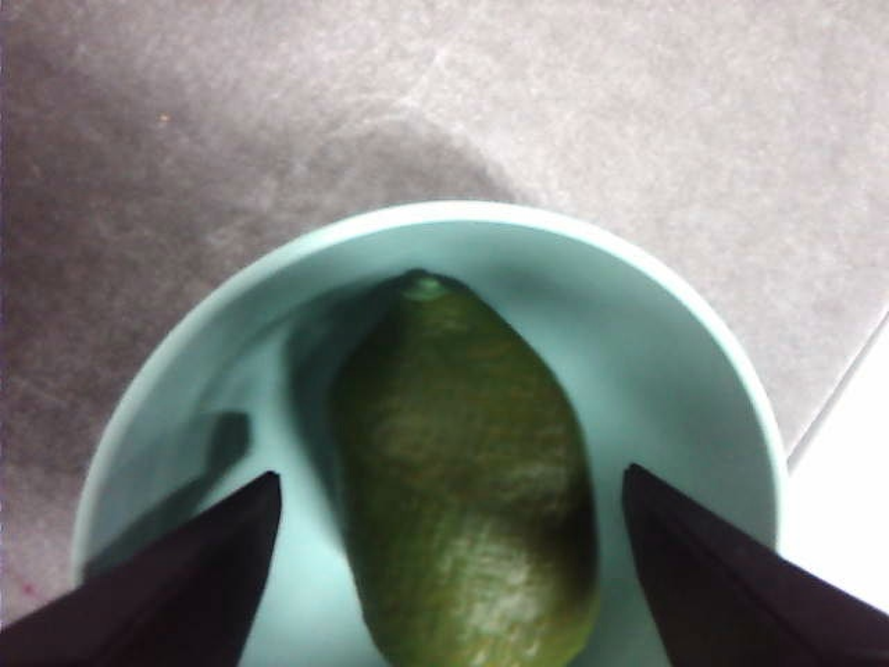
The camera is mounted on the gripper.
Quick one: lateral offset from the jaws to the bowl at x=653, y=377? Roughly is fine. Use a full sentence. With respect to the gripper tips, the lateral displacement of the bowl at x=653, y=377 is 0.04 meters to the right.
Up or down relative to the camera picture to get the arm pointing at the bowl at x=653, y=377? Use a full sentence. Aiming the end effector at the bowl at x=653, y=377 requires, in the camera image, a move up.
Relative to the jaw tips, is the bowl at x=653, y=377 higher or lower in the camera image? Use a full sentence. In the camera image, the bowl at x=653, y=377 appears higher than the jaw tips.
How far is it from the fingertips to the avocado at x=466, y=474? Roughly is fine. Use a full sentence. Distance from the claw tips to the avocado at x=466, y=474 is estimated at 0.02 meters.
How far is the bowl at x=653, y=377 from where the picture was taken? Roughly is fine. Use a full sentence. In this image, the depth of the bowl at x=653, y=377 is roughly 0.13 meters.
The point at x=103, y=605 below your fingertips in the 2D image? Yes.
